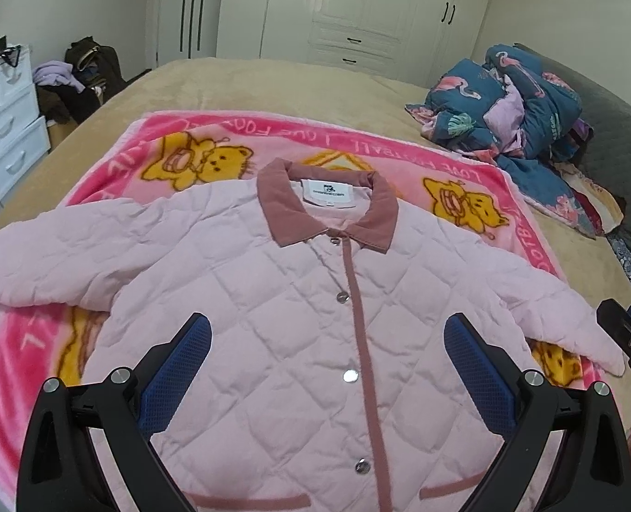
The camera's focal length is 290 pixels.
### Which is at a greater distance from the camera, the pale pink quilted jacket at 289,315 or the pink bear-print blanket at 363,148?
That would be the pink bear-print blanket.

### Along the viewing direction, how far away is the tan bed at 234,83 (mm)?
Its depth is about 924 mm.

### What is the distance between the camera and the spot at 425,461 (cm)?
21.3 cm from the camera.

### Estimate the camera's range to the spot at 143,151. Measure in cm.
About 46.7 cm from the camera.

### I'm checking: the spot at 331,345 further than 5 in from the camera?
Yes.

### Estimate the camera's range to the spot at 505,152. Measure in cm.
Maybe 81.8 cm.

